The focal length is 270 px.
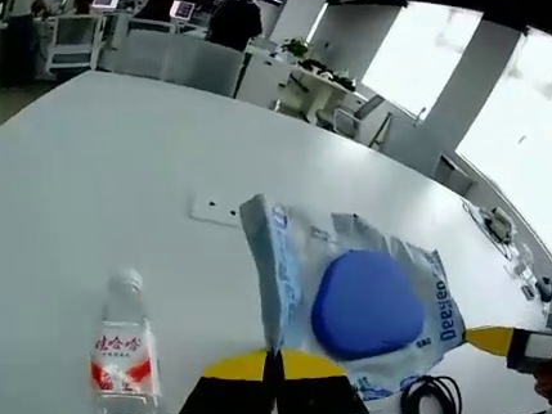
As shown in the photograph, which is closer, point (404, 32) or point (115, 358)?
point (115, 358)

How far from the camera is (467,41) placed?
7.029 ft

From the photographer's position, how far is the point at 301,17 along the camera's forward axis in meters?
4.61

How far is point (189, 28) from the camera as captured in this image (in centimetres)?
252.8

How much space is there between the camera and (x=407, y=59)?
311.1 centimetres

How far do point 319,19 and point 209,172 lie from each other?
604.9 cm

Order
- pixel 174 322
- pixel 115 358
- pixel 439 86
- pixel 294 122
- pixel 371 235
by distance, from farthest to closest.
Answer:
pixel 439 86
pixel 294 122
pixel 174 322
pixel 371 235
pixel 115 358

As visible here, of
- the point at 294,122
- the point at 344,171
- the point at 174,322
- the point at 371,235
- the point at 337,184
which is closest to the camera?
the point at 371,235

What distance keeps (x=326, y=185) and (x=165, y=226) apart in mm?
372

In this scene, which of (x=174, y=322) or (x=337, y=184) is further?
(x=337, y=184)

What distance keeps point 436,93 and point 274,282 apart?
3433 mm

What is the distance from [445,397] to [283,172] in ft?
1.62

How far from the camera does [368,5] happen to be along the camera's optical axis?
13.217ft

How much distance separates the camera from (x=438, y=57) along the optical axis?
259.5cm

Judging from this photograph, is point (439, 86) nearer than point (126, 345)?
No

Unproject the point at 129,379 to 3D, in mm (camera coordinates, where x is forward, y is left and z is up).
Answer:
(128, 94, -108)

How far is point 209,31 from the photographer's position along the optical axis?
2.14 meters

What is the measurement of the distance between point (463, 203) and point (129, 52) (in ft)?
5.40

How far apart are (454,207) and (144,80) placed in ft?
4.27

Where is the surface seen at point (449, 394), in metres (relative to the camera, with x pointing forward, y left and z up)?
(0.252, -0.246, -0.254)

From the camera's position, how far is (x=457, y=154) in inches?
88.45

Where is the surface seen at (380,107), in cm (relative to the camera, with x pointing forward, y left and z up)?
(338.3, -142.4, 139.4)

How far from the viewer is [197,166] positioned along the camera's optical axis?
1.477 feet
